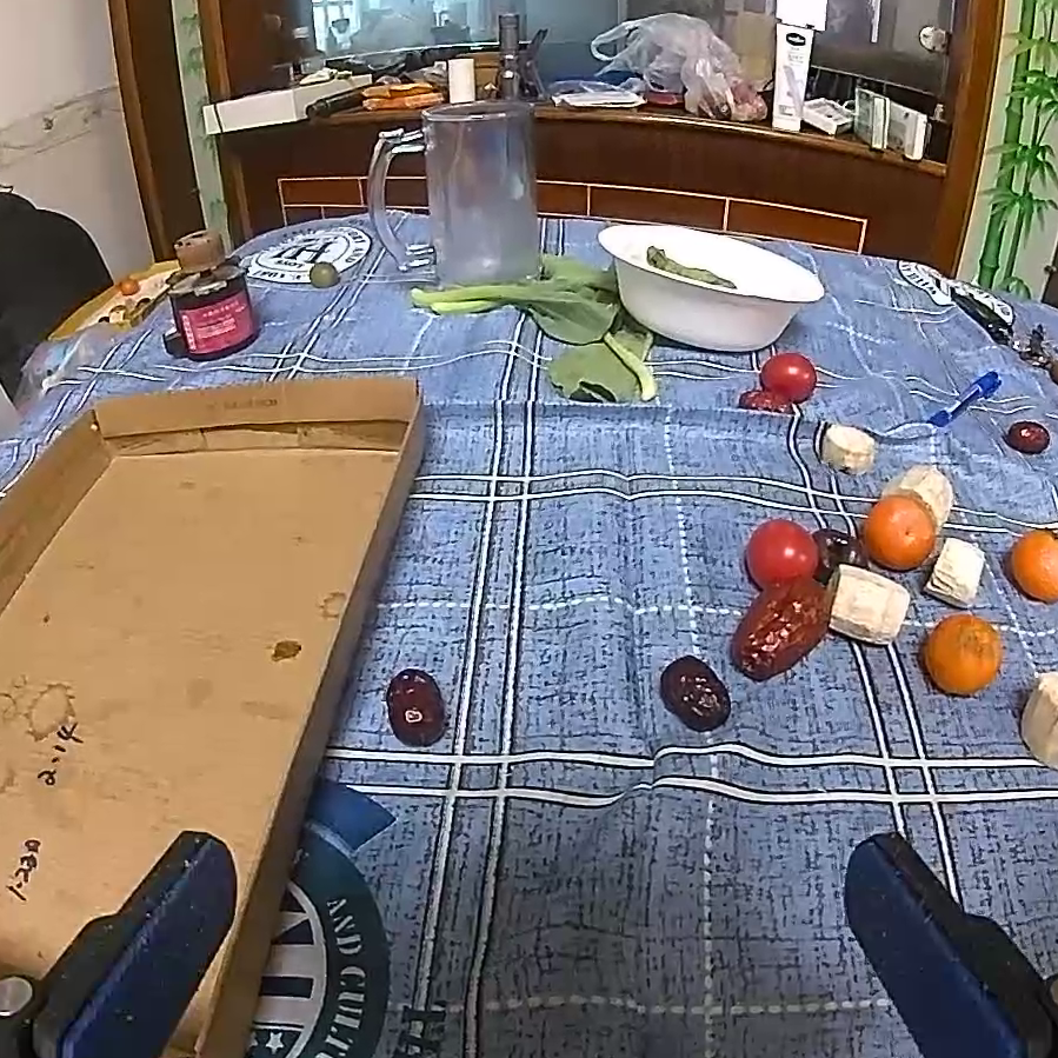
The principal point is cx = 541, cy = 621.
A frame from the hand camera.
> Assuming the axes x right, y down, z forward, what is the location of the small red date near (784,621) in mm relative to the camera?
[87, -1, 250]
